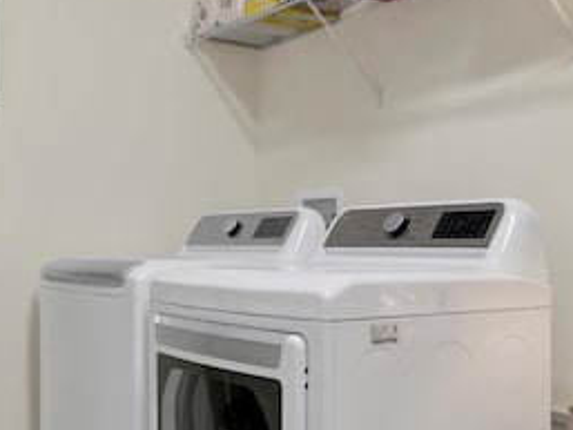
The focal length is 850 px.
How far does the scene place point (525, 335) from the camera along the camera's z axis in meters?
2.00

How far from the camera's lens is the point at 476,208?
2.14 m

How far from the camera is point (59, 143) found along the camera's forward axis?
9.90ft

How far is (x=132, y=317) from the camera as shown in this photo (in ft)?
7.44

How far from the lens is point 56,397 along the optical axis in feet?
8.73

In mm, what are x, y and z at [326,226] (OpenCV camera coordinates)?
(132, 36, 2946)

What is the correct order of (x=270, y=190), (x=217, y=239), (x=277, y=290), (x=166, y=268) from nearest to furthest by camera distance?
(x=277, y=290) < (x=166, y=268) < (x=217, y=239) < (x=270, y=190)

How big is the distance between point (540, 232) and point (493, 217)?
0.12m

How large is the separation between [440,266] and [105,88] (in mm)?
1610

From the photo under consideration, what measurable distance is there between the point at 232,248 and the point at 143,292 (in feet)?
1.70

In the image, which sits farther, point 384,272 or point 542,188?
point 542,188

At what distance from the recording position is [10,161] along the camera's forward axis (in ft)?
9.54

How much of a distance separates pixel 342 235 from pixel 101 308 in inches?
28.1

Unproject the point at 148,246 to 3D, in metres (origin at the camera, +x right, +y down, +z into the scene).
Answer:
(-0.53, 0.12, 3.24)

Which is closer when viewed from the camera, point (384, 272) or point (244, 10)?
point (384, 272)

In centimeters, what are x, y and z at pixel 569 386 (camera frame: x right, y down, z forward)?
(73, 45, 234)

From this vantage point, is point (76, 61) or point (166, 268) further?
point (76, 61)

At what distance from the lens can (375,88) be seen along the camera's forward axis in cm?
295

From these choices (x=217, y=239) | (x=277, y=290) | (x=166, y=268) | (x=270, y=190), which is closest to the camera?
(x=277, y=290)

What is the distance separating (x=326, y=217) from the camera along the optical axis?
309 centimetres

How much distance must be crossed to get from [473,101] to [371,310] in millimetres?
1129

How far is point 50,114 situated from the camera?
300 cm

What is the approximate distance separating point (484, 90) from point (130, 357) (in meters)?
1.30
